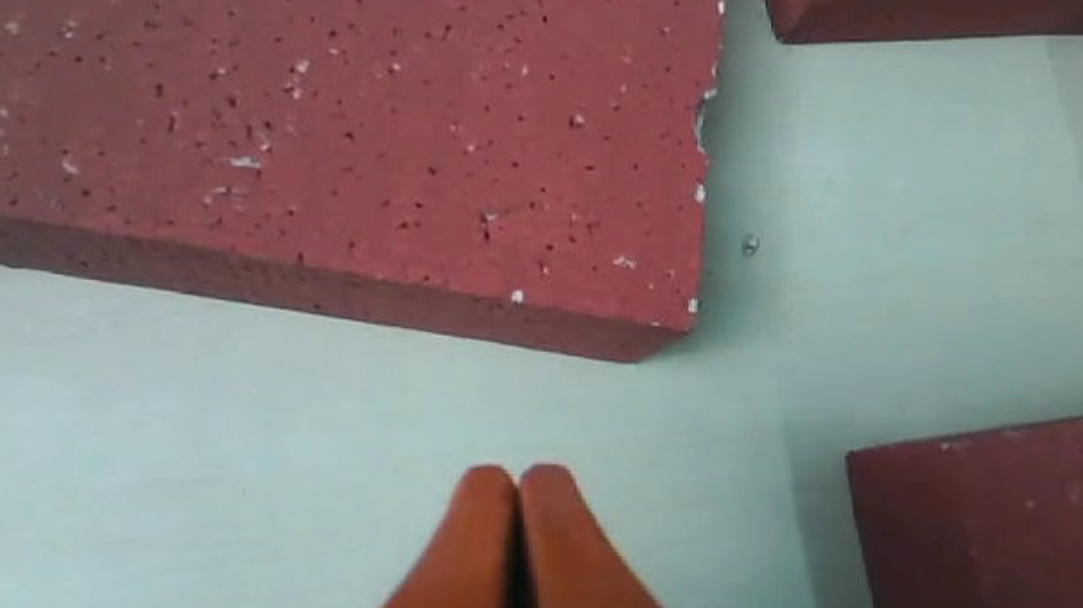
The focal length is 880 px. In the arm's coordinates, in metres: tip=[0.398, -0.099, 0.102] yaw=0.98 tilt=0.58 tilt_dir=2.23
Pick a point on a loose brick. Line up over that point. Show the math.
Loose brick: pixel (329, 108)
Spot straight below the gripper: (423, 502)
Gap right in the picture: about -0.028 m
Gap up in the picture: about 0.088 m
Picture right, in the arm's axes = (cos(yaw), sin(yaw)) = (cos(0.98), sin(0.98)) = (0.557, 0.830)
Picture up, in the arm's axes = (-sin(yaw), cos(yaw)) = (-0.830, 0.557)
Move = gap right * picture right + gap up * picture up = -0.028 * (0.557, 0.830) + 0.088 * (-0.830, 0.557) = (-0.089, 0.026) m
Target = tip + move = (0.398, -0.099) + (-0.089, 0.026) = (0.309, -0.073) m
Length of the move = sqrt((-0.089)^2 + 0.026^2) = 0.093 m
Lined up already (within 0.02 m)? 0.093 >= 0.02, so no
